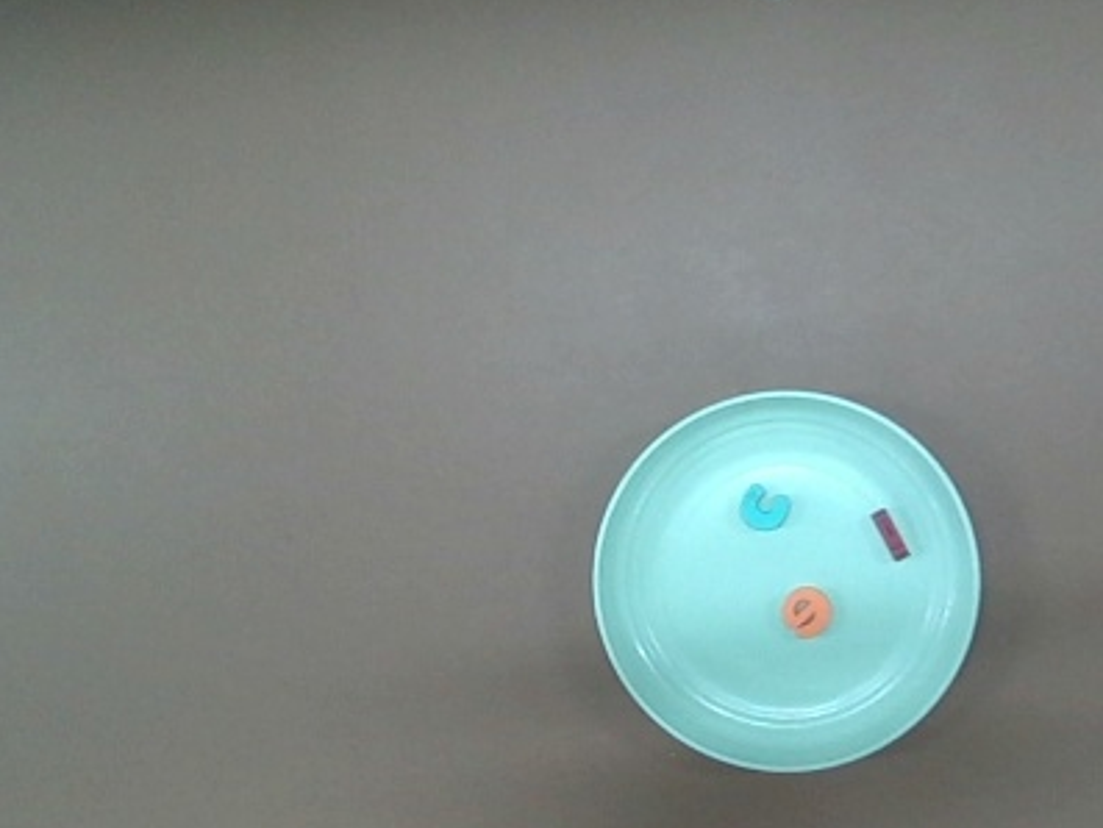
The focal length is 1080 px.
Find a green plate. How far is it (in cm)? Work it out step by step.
Pixel: (740, 515)
Edges: (595, 582), (979, 582)
Size in the image = 979 - 595 = 384 px
True size ≈ 19.7 cm
Depth = focal length · true size / size in the image = 1080 · 19.7 / 384 = 55.4 cm
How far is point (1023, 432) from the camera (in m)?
0.562
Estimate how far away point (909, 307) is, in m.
0.559
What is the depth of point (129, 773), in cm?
60.9
